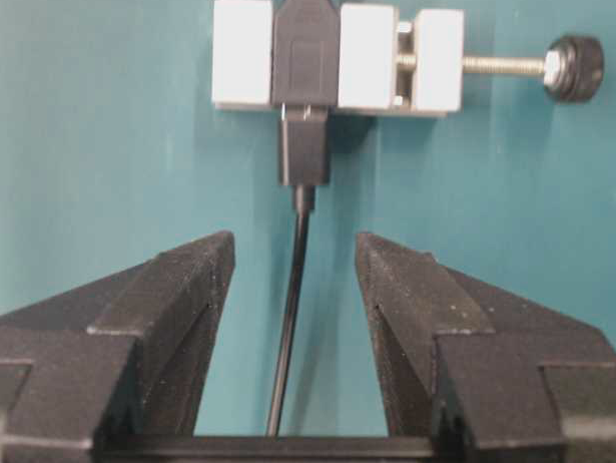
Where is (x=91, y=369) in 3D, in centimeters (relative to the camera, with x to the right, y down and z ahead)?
(-2.5, 1.6, 7.4)

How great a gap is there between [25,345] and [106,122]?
0.369 ft

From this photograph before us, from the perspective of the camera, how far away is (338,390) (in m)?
0.188

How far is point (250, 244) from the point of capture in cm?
18.4

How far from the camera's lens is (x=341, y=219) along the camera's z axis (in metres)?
0.186

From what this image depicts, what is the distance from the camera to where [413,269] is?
0.115m

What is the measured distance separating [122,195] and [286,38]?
0.064 m

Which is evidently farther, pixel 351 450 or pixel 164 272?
pixel 164 272

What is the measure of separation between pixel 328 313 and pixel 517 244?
0.193 feet

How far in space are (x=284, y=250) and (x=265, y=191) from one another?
0.017 meters

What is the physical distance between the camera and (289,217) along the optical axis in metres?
0.185

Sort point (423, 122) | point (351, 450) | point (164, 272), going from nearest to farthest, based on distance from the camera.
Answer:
1. point (351, 450)
2. point (164, 272)
3. point (423, 122)

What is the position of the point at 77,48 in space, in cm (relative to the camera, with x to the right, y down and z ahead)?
(-6.3, -5.0, 17.7)

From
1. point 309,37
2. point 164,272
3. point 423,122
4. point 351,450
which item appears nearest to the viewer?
point 351,450

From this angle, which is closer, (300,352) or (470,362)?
(470,362)

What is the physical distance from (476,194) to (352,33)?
6.2cm

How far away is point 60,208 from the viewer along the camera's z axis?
0.179 metres

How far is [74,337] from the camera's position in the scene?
7.9 cm

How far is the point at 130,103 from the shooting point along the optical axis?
179mm

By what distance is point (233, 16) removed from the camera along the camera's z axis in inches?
6.06

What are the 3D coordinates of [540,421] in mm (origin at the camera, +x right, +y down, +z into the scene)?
(24, 20, 68)

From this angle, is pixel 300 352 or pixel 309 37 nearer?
pixel 309 37
